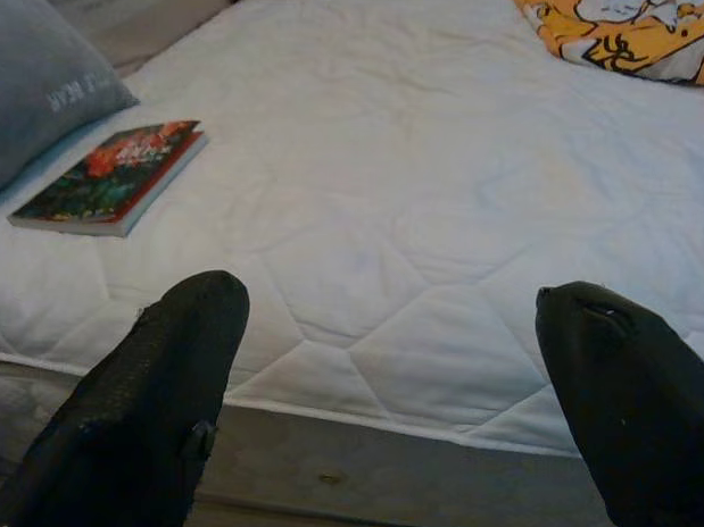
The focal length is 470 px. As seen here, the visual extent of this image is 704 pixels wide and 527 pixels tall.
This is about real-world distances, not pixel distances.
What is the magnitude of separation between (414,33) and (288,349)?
692 mm

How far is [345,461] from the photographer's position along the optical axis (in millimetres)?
442

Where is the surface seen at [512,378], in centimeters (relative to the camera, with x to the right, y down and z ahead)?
(12.5, 9.0, 36.2)

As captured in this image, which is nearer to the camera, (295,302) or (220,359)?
(220,359)

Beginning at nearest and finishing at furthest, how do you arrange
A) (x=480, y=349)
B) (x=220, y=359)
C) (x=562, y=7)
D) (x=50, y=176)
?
(x=220, y=359), (x=480, y=349), (x=50, y=176), (x=562, y=7)

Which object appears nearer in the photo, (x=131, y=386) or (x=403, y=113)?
(x=131, y=386)

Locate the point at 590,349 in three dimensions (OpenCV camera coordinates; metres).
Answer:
(0.041, 0.015, 0.080)

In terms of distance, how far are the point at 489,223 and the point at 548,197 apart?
0.225 feet

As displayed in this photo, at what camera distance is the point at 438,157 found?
515 millimetres

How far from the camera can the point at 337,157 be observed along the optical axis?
0.54 m

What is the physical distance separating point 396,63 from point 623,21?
1.188 ft

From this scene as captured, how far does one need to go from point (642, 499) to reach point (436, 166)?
0.46m

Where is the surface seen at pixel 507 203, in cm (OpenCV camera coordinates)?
(14.8, -5.7, 44.1)

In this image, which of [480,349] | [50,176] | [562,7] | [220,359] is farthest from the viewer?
[562,7]

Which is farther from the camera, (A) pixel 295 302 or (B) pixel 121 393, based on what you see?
(A) pixel 295 302

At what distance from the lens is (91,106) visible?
2.219 ft

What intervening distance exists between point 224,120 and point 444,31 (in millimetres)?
448

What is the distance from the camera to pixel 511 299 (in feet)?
1.22

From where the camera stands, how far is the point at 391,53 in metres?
0.78

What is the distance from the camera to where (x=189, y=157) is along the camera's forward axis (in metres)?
0.57

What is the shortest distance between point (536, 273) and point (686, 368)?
331 mm

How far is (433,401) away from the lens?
37.5 centimetres

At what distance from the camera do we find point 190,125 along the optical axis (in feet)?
1.93
